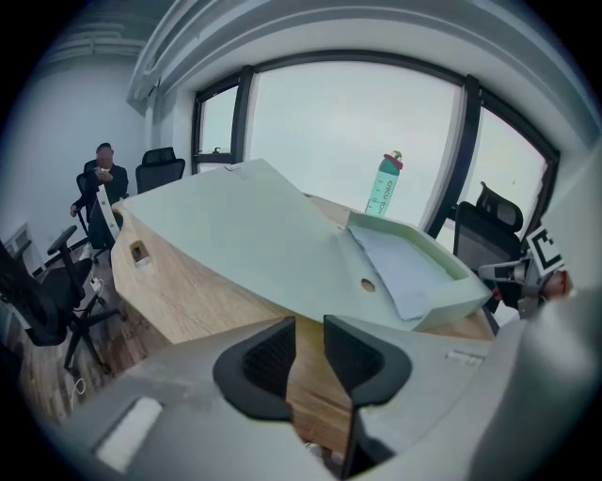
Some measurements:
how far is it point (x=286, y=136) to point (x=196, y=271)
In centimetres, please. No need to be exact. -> 118 centimetres
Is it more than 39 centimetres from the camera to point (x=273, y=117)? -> yes
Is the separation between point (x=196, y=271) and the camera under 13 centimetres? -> no
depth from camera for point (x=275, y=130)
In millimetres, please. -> 969 millimetres
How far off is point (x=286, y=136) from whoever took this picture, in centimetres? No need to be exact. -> 96 centimetres
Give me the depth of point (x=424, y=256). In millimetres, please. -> 277 millimetres
